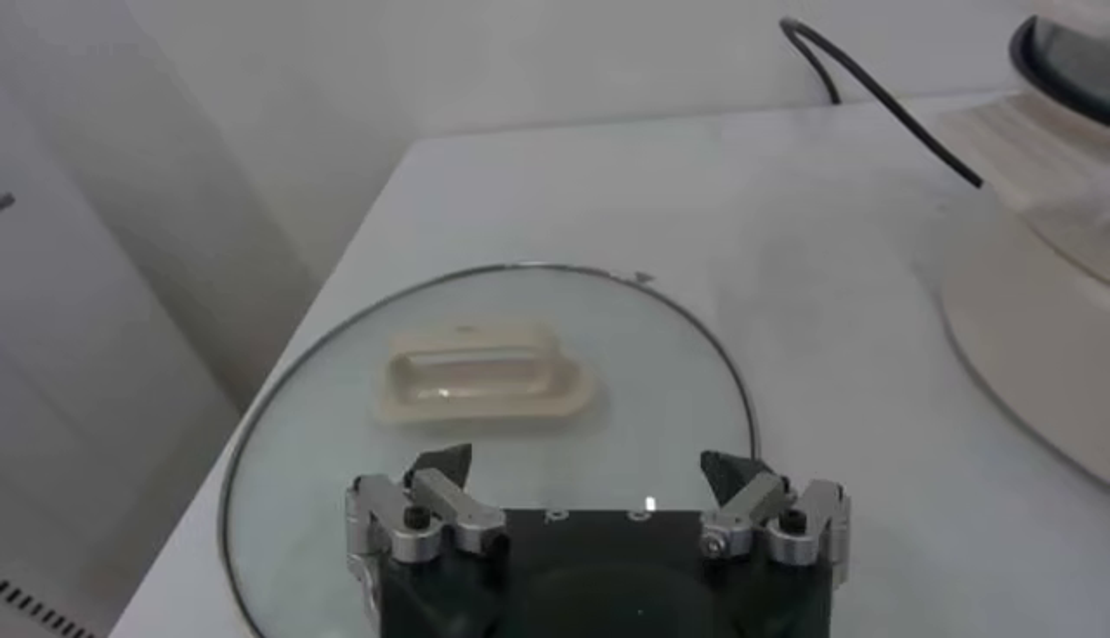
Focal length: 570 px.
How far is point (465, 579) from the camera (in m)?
0.132
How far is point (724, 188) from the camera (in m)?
0.482
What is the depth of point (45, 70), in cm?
59.1
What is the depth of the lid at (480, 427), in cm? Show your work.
True span ≈ 28.8 cm
Opposite edges: (220, 525), (716, 340)
Apparent span = √((716 - 220)² + (525 - 340)²) = 529 px
Distance = focal length · true span / apparent span = 570 · 28.8 / 529 = 31.0 cm
